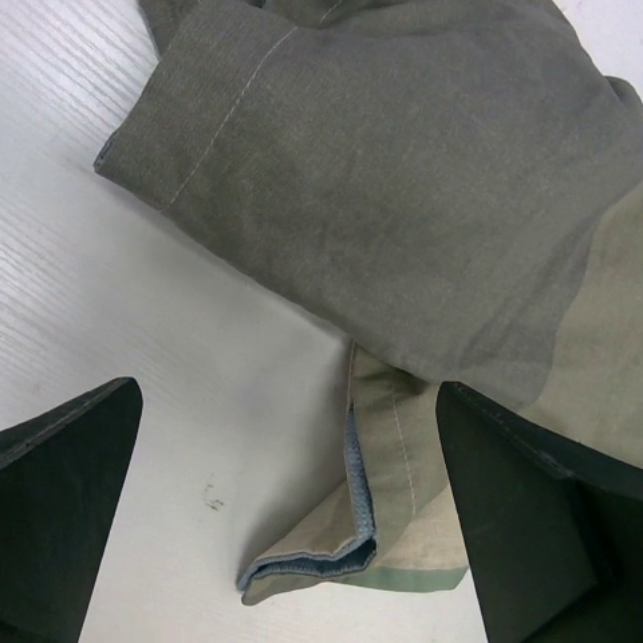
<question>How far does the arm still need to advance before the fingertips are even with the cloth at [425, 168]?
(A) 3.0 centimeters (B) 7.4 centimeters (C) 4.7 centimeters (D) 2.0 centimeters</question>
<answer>(B)</answer>
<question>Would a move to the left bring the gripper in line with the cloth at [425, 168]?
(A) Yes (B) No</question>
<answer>(B)</answer>
